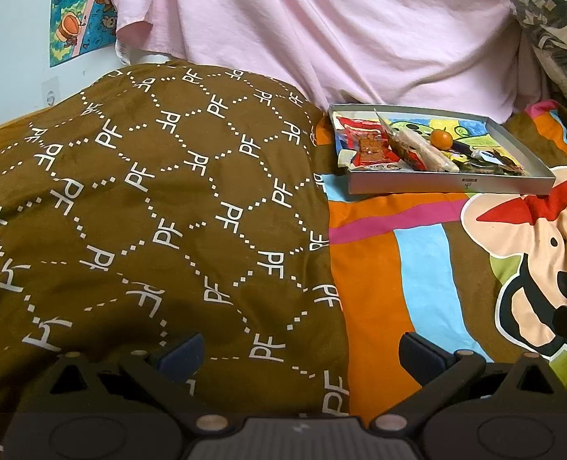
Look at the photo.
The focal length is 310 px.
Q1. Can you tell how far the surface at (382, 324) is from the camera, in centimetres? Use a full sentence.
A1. The surface at (382, 324) sits 24.6 cm from the camera.

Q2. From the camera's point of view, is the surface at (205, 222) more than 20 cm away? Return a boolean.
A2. true

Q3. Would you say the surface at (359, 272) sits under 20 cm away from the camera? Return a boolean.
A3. false

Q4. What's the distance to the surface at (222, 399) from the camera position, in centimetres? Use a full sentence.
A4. Seen from the camera, the surface at (222, 399) lies at a depth of 16.8 cm.

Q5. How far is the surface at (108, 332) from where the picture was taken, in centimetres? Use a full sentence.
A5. The distance from the camera to the surface at (108, 332) is 15.1 cm.

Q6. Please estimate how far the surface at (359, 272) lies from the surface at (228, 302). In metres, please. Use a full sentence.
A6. Going straight from the surface at (359, 272) to the surface at (228, 302) covers 0.130 m.

